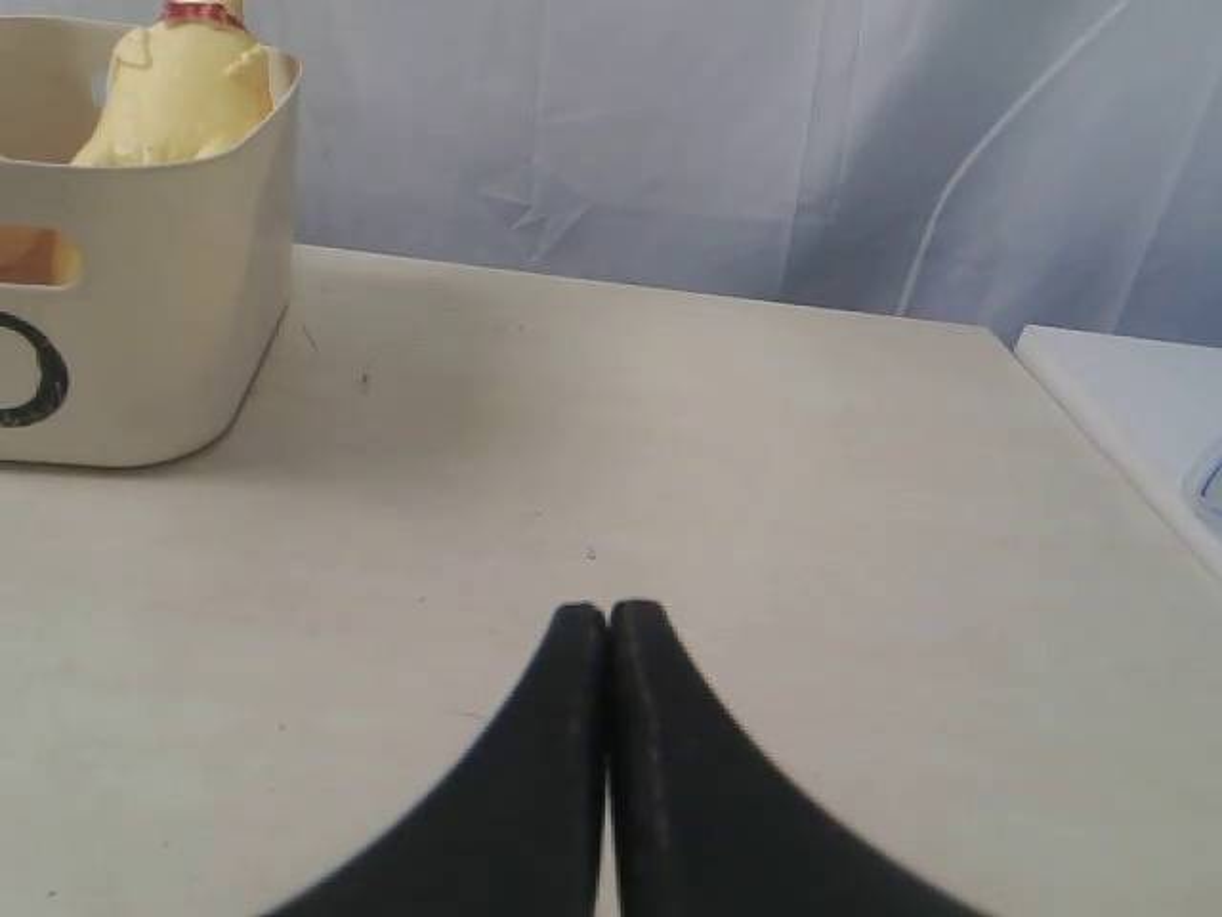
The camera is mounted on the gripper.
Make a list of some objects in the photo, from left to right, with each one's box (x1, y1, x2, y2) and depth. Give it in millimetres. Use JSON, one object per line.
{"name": "beige plastic bin", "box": [0, 17, 300, 468], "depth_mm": 394}
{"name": "yellow rubber chicken", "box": [73, 0, 273, 166], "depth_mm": 456}
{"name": "clear plastic lid", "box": [1184, 439, 1222, 537], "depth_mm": 539}

